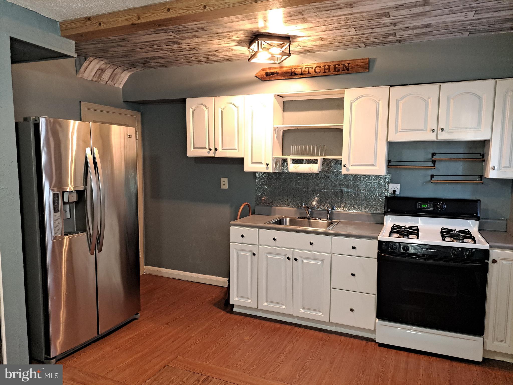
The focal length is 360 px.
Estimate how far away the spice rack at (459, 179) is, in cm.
314.4
